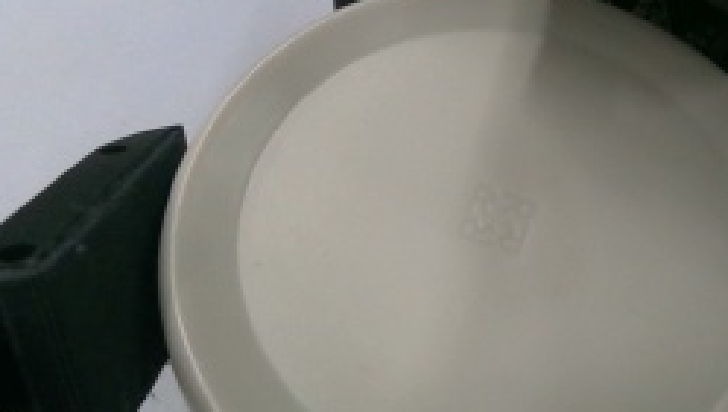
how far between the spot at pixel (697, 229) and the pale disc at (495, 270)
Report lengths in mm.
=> 25 millimeters
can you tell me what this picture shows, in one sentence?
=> a close-up of a pale round dish-like object with a raised rim and a faint square mark near its middle, with a dark gripper-like part at the left over a light surface.
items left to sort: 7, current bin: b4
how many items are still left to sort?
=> 7 items
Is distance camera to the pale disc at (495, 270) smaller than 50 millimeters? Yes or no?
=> No
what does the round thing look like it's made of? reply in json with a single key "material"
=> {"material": "plastic"}
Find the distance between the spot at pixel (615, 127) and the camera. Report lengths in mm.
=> 78 millimeters
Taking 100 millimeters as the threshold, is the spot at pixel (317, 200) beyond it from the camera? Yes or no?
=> No
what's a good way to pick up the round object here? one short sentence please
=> grip it gently by its raised rim and keep it level.
